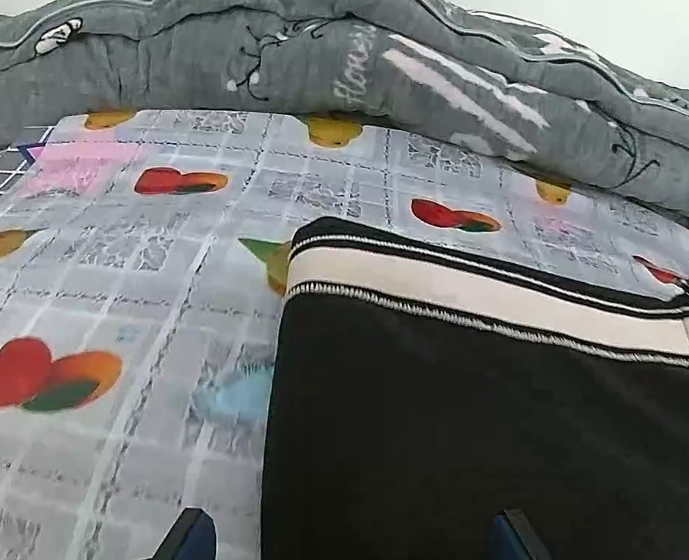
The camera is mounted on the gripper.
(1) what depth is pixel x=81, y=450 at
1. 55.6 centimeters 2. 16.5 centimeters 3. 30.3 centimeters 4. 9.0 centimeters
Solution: 2
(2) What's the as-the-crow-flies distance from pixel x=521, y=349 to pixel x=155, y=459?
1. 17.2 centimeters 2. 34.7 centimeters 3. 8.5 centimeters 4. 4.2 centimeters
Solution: 1
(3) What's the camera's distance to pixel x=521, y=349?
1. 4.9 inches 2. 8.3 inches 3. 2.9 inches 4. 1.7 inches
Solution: 2
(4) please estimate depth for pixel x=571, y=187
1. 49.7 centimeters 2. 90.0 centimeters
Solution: 1
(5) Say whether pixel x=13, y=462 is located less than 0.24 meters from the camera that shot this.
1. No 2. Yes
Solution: 2
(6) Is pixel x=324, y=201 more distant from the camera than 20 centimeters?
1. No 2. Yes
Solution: 2
